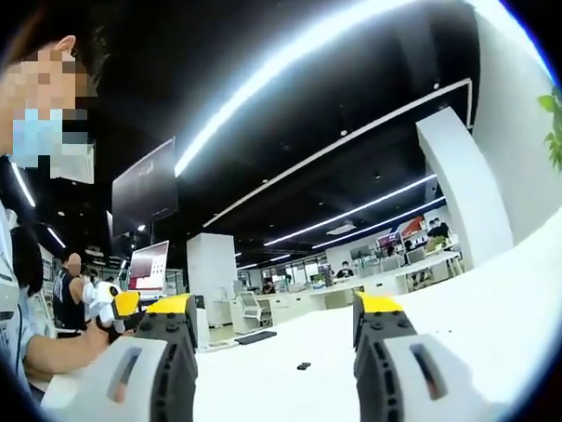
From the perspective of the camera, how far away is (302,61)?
172.0 cm

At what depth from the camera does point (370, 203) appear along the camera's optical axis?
16.476 ft

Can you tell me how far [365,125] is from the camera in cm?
255.3

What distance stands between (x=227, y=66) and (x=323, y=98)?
51.38 inches

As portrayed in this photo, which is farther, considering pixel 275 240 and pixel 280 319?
pixel 275 240

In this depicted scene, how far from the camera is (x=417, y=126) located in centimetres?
246.6

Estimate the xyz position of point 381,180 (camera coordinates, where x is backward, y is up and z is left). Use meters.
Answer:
(-4.265, 0.732, -2.440)

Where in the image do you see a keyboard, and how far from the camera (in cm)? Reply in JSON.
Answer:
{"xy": [254, 337], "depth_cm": 59.1}

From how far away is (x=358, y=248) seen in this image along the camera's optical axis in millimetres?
4955

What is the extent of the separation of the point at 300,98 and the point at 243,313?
372.5 cm

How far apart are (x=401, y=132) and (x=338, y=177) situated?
1.636m

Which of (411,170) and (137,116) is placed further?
(411,170)

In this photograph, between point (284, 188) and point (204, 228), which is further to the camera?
point (204, 228)

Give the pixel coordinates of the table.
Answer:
[500, 307]

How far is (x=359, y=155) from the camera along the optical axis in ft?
11.163

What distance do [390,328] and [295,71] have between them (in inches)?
95.69

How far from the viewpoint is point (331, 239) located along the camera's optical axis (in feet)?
17.204

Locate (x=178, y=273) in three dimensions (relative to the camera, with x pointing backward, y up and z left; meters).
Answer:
(-4.954, -1.845, 2.984)

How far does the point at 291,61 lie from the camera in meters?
1.373
